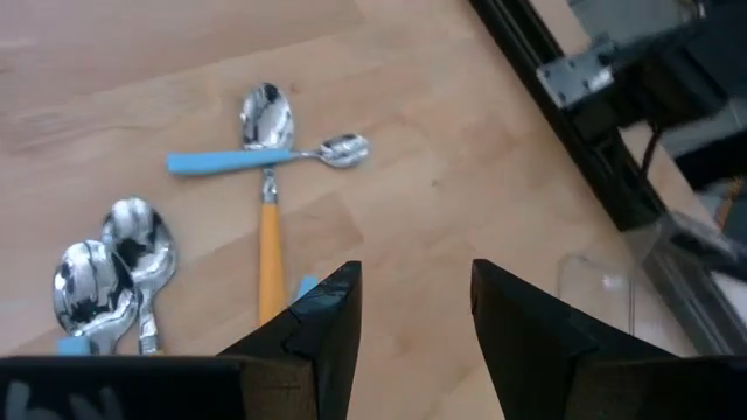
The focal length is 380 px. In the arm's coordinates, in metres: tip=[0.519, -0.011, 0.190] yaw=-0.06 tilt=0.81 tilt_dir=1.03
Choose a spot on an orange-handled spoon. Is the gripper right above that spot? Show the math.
Orange-handled spoon: at (269, 228)
Where the gripper would land: (278, 322)
Error right in the image ≈ -0.014 m
Error up in the image ≈ 0.066 m
Image right, in the arm's axes = (cos(yaw), sin(yaw)) = (cos(-0.06), sin(-0.06)) = (0.998, -0.060)
Image up, in the arm's axes = (-sin(yaw), cos(yaw)) = (0.060, 0.998)
Move = error right × image right + error up × image up = -0.014 × (0.998, -0.060) + 0.066 × (0.060, 0.998) = (-0.010, 0.067) m
Target = tip + move = (0.519, -0.011) + (-0.010, 0.067) = (0.509, 0.056) m
Distance to move = √((-0.010)² + 0.067²) = 0.068 m
Lined up (within 0.02 m)? 0.068 ≥ 0.02, so no
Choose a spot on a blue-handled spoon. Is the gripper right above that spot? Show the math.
Blue-handled spoon: at (252, 160)
Where the gripper would land: (278, 322)
Error right in the image ≈ -0.031 m
Error up in the image ≈ 0.117 m
Image right, in the arm's axes = (cos(yaw), sin(yaw)) = (cos(-0.06), sin(-0.06)) = (0.998, -0.060)
Image up, in the arm's axes = (-sin(yaw), cos(yaw)) = (0.060, 0.998)
Move = error right × image right + error up × image up = -0.031 × (0.998, -0.060) + 0.117 × (0.060, 0.998) = (-0.024, 0.119) m
Target = tip + move = (0.519, -0.011) + (-0.024, 0.119) = (0.495, 0.108) m
Distance to move = √((-0.024)² + 0.119²) = 0.121 m
Lined up (within 0.02 m)? 0.121 ≥ 0.02, so no
